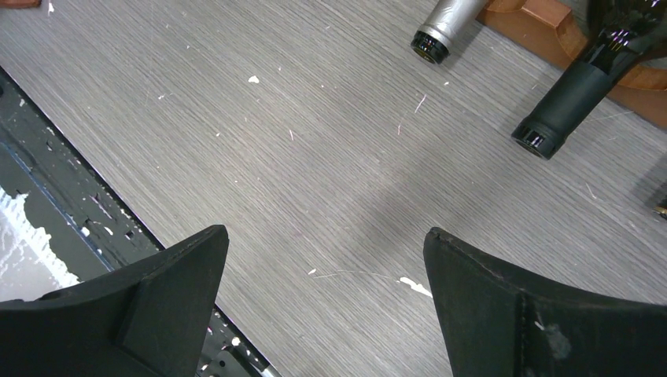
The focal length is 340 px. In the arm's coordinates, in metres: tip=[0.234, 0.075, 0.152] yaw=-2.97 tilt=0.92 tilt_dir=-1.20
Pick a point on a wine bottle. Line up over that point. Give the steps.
Wine bottle: pixel (626, 21)
Spot straight below the gripper: (368, 216)
Offset right in the picture ≈ 0.158 m
Offset up in the picture ≈ 0.116 m
Picture right, in the arm's axes = (cos(yaw), sin(yaw)) = (cos(-2.97), sin(-2.97)) = (-0.985, -0.171)
Picture up, in the arm's axes = (-sin(yaw), cos(yaw)) = (0.171, -0.985)
Move = offset right · picture right + offset up · picture up = 0.158 · (-0.985, -0.171) + 0.116 · (0.171, -0.985) = (-0.136, -0.141) m
New position = tip + move = (0.234, 0.075) + (-0.136, -0.141) = (0.098, -0.066) m
Length of the move = √((-0.136)² + (-0.141)²) = 0.196 m
Lined up before the move (within 0.02 m)? 0.196 ≥ 0.02, so no
